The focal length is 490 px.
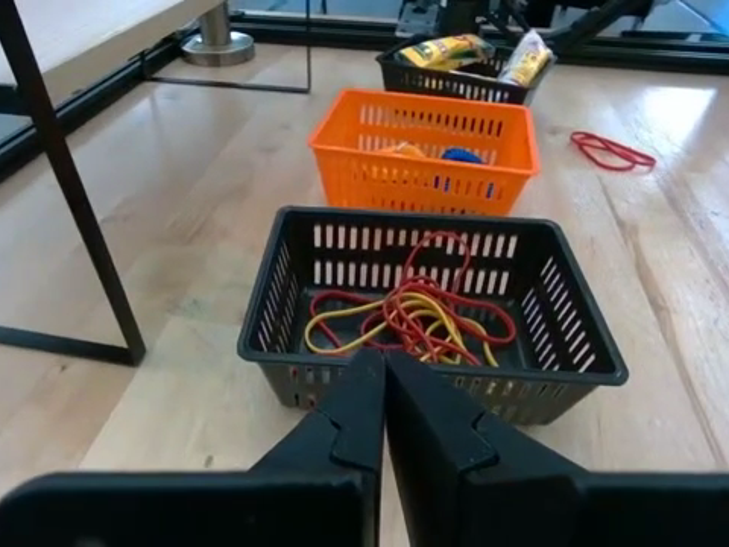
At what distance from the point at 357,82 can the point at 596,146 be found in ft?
0.944

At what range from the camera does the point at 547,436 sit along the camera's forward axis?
0.800ft

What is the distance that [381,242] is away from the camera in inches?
11.52

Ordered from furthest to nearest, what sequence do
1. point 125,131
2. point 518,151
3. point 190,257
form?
point 125,131
point 518,151
point 190,257

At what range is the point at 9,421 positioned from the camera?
23.2 centimetres

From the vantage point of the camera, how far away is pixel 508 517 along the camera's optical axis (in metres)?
0.047

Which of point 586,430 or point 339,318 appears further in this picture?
point 339,318

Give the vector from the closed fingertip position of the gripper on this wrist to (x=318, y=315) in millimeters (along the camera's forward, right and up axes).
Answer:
(186, -31, -5)

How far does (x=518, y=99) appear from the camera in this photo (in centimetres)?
46.4

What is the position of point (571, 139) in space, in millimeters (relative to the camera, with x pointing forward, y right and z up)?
(505, 207, 134)

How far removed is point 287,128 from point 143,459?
370 millimetres

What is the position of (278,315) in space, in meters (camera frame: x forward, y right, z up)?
(0.254, -0.045, -0.022)

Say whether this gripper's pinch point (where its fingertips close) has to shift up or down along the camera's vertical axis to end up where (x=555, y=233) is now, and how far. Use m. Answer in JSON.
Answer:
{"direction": "up", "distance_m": 0.042}

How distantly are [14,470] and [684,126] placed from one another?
2.118 feet

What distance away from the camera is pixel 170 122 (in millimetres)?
505

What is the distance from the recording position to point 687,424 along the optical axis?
0.834ft

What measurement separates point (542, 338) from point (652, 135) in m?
0.366

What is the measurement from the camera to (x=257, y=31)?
734 millimetres

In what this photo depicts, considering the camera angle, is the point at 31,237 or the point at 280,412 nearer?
the point at 280,412

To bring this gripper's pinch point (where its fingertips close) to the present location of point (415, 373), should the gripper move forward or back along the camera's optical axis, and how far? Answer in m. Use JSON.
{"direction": "back", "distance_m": 0.019}

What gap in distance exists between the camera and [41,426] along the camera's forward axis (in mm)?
231

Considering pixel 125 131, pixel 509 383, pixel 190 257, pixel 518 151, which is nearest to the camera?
pixel 509 383

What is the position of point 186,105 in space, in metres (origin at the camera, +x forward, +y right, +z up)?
(0.542, -0.201, 0.189)

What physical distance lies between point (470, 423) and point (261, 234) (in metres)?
0.308

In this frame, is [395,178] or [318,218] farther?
[395,178]

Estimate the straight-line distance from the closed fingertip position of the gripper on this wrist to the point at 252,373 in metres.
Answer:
0.170

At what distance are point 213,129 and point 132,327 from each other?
303mm
